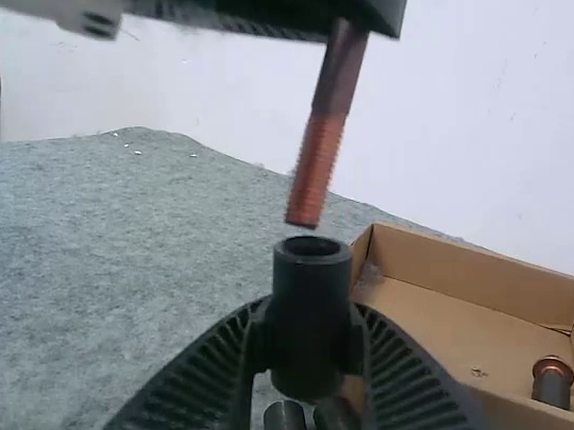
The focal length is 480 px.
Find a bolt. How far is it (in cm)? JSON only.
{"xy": [323, 127], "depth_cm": 10.9}
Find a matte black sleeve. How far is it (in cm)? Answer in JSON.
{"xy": [309, 301], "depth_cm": 10.5}
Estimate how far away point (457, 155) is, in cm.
48.7
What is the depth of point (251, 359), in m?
0.102
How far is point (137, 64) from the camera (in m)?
0.656
